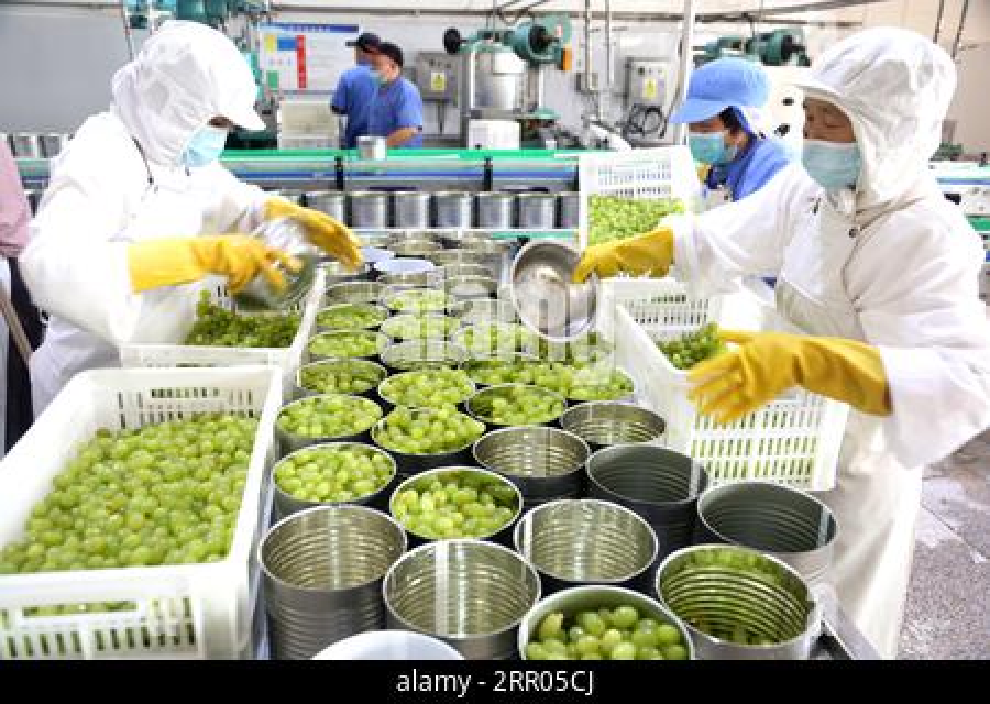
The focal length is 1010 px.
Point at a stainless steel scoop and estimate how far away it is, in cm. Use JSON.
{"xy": [553, 291], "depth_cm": 159.4}
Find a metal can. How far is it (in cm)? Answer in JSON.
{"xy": [740, 603], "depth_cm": 102.8}
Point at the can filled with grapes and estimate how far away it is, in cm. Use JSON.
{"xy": [603, 628], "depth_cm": 96.0}
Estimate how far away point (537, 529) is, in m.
1.090
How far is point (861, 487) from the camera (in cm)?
142.2
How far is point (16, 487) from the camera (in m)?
1.115
